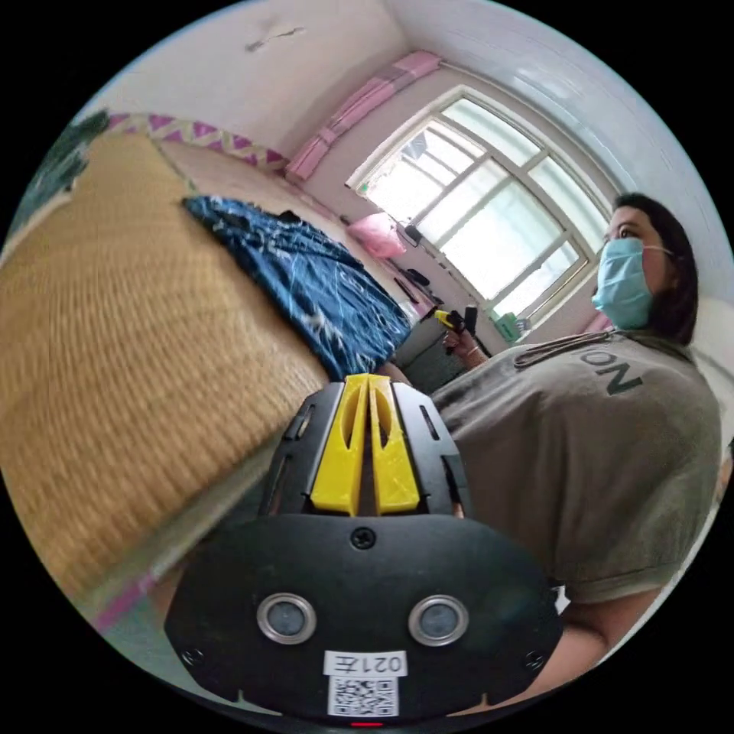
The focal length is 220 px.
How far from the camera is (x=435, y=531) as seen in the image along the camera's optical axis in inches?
1.85

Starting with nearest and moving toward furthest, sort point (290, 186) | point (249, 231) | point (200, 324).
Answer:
point (200, 324), point (249, 231), point (290, 186)

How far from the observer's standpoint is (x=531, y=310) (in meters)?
1.665

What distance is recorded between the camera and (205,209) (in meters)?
0.290

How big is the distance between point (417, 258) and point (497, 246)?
77.5 cm

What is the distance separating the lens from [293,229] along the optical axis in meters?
0.562

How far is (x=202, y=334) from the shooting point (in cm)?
18.5

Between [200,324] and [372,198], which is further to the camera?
[372,198]

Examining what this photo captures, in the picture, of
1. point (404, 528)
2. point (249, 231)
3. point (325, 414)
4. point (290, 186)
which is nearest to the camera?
point (404, 528)

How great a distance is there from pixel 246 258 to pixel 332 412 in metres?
0.371

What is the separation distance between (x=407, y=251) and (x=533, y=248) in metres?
1.206

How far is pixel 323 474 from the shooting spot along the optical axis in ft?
0.229

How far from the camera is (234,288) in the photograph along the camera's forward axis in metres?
0.263

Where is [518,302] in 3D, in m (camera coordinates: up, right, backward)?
(0.672, 1.411, -1.690)

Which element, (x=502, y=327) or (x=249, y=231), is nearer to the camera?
(x=249, y=231)

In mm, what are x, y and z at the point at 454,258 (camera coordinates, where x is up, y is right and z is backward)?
(1069, 792, -1743)

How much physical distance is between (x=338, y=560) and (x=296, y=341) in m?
0.279

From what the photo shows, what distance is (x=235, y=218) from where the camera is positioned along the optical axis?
0.331 m

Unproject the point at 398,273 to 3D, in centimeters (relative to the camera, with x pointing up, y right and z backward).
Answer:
(74.8, 22.1, -150.5)

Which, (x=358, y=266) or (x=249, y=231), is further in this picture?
(x=358, y=266)

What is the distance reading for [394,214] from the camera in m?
1.730

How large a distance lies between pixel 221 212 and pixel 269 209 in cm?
41.9

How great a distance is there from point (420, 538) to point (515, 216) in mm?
2385
